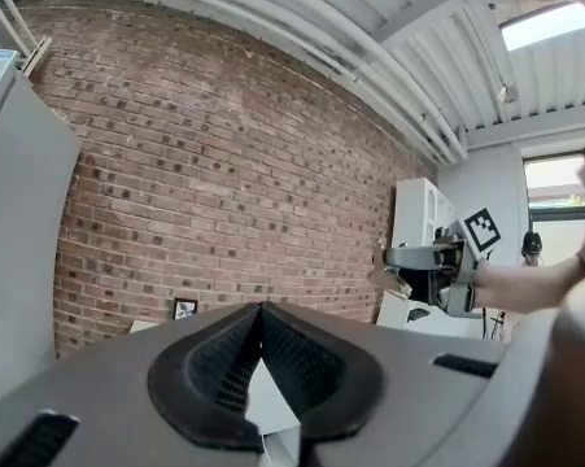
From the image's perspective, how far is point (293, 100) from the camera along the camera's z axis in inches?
44.22

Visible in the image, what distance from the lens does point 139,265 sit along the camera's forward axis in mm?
711

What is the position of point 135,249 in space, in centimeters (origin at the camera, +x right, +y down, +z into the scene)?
(-68.0, 8.7, 69.7)

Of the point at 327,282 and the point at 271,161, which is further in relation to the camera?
the point at 327,282

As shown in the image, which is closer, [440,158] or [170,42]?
[170,42]

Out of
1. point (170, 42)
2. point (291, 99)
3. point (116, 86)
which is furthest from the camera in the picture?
point (291, 99)

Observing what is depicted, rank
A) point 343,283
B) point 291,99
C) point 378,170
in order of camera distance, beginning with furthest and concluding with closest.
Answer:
point 378,170, point 343,283, point 291,99

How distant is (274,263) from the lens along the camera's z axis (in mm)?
1100

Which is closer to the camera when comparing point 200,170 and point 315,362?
point 315,362

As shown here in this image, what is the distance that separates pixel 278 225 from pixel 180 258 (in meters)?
0.55

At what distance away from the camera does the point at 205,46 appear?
0.76 meters

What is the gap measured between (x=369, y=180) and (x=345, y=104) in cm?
66.8

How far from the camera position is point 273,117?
1.04m

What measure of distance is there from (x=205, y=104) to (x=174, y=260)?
804 millimetres

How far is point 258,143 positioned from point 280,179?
0.791 ft

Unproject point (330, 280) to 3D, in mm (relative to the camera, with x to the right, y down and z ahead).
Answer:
(263, 329, 1363)

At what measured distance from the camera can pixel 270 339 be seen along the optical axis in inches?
3.97

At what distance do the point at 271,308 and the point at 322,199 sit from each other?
4.015 feet

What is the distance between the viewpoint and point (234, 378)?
0.09 meters

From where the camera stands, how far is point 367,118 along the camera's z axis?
160.3 cm

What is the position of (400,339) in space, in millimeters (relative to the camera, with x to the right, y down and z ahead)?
(46, 44, 75)

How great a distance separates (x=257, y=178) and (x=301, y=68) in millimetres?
957

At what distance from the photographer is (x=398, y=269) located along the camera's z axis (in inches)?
12.37
